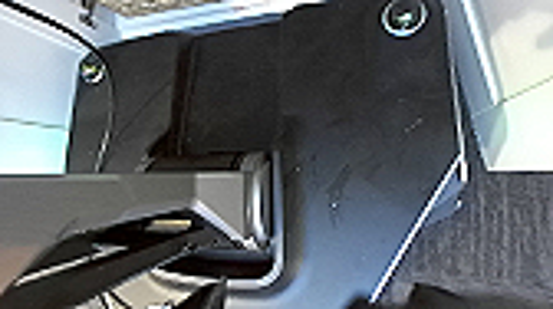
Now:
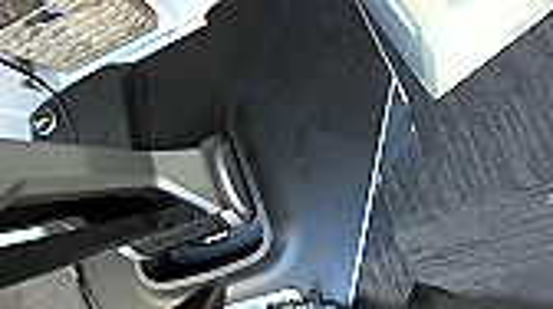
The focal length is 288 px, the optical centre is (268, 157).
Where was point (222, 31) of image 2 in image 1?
[296, 36]
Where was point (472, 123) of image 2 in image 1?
[516, 204]
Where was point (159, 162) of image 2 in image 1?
[200, 185]
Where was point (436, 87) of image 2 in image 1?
[495, 160]
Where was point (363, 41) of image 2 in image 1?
[443, 103]
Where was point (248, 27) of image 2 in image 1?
[324, 44]
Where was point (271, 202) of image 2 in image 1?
[292, 235]
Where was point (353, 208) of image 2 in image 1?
[371, 271]
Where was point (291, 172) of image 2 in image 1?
[320, 209]
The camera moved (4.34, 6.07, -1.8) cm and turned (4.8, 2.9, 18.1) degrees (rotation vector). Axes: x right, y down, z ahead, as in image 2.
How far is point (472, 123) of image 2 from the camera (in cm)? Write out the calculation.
Same point in image 1: (516, 204)
Lens distortion: small
Corrected for the turn = (516, 204) rotated by (-4.8, -2.9, -18.1) degrees = (499, 151)
Shift in y = 151 - 123 = 28 px
Pixels from centre = 151 - 157 = -6 px
Depth = (focal length * move down - pixels from centre * move ahead) / shift = (288 * 6.07 - (-6) * (-1.8)) / 28 = (1748.16 - 10.8) / 28 = 1737.36 / 28 = 62.0 cm
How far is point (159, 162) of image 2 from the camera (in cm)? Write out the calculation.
Same point in image 1: (200, 185)
Lens distortion: small
Corrected for the turn = (200, 185) rotated by (-4.8, -2.9, -18.1) degrees = (200, 232)
Shift in y = 232 - 162 = 70 px
Pixels from centre = 232 - 157 = 75 px
Depth = (focal length * move down - pixels from centre * move ahead) / shift = (288 * 6.07 - 75 * (-1.8)) / 70 = (1748.16 - (-135)) / 70 = 1883.16 / 70 = 26.9 cm
